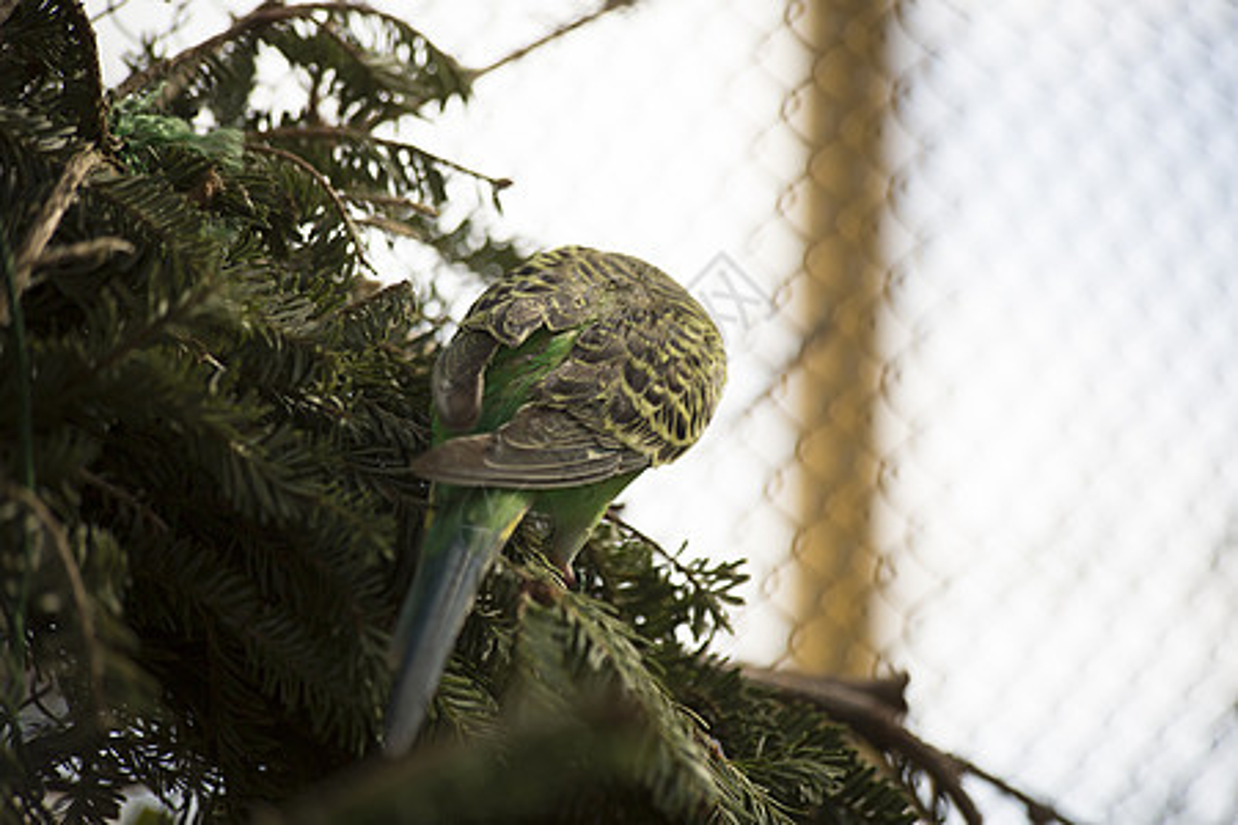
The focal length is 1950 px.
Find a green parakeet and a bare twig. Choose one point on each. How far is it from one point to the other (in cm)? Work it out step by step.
Green parakeet: pixel (546, 430), depth ≈ 52.4 cm
Bare twig: pixel (372, 138), depth ≈ 55.9 cm
Gap across the image ≈ 9.8 cm
Depth gap = 55.9 - 52.4 = 3.5 cm
Distance = √(gap across the image² + depth gap²) = √(9.8² + 3.5²) = 10.4 cm
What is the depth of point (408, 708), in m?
0.424
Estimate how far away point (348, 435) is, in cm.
47.9
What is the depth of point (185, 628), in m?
0.447
